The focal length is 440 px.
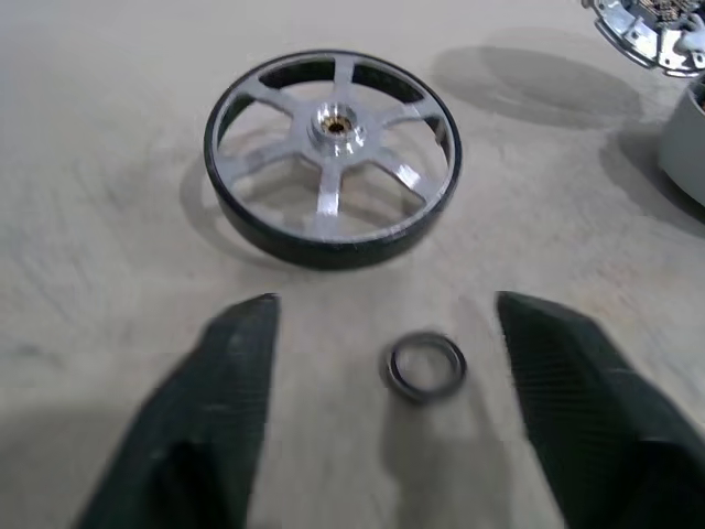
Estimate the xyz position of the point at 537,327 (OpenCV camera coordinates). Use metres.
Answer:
(0.038, 0.013, 0.089)

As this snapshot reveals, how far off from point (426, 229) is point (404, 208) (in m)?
0.019

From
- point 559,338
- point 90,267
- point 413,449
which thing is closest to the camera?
point 559,338

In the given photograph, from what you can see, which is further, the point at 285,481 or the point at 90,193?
the point at 90,193

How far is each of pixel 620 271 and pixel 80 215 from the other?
7.34 inches

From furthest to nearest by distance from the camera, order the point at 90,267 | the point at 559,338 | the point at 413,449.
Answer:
the point at 90,267
the point at 413,449
the point at 559,338

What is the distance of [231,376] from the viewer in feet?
0.241

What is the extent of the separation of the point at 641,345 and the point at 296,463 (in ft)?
0.324

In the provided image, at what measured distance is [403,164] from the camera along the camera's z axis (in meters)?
0.139

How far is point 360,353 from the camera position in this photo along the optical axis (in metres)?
0.119

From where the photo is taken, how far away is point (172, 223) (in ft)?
0.503

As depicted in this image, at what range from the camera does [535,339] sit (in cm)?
9.0

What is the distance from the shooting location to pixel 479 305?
13.0 centimetres

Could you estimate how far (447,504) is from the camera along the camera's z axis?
0.308 feet

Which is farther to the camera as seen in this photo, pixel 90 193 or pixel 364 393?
pixel 90 193

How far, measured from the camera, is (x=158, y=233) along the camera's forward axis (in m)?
0.150

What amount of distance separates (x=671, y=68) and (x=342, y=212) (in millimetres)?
142

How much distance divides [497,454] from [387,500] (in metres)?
0.028

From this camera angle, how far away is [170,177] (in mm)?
171

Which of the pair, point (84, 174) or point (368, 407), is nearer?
point (368, 407)

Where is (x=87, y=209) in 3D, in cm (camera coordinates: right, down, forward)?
(-9.7, -2.1, 15.8)

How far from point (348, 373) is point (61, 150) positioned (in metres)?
0.161

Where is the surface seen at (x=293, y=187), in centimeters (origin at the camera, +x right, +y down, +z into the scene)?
(-2.3, -3.0, 16.8)
